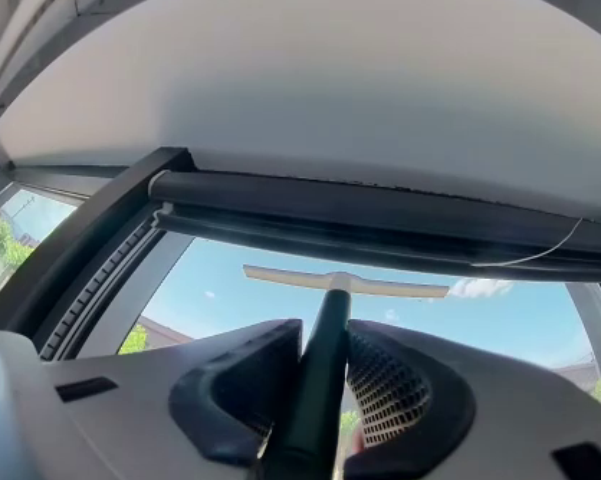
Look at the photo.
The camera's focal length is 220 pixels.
Given 0.5 meters, is point (499, 193) nearer the camera than that? Reply YES or NO. -> YES
How far away from the viewer does point (315, 111) sit in meters? Digits only. -> 0.258
Depth estimate for the dark handle located at (311, 408), please. I need it in meters. Digits only. -> 0.077
I need to know which of point (321, 381) and point (447, 81) is farther from the camera. -> point (447, 81)
So how far away from us is point (306, 28) in this picture in meters? Digits only. -> 0.183
For this image, determine the depth of point (456, 75). I need it in meters. Digits only. -> 0.172
From the camera, how far is point (442, 262) in meters? Digits only. -> 0.197
